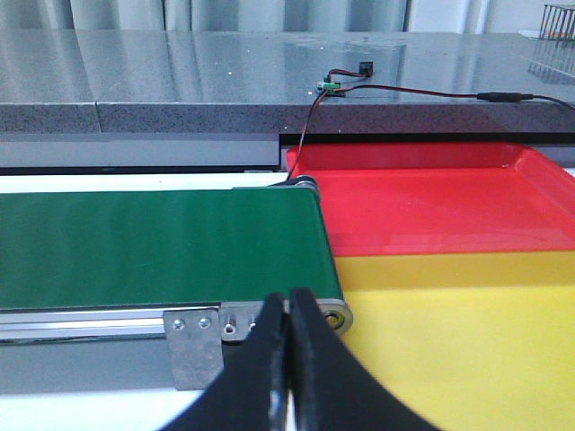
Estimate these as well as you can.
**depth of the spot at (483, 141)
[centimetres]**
57.7 cm

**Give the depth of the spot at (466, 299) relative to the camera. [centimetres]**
36.6 cm

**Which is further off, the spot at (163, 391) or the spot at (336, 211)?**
the spot at (336, 211)

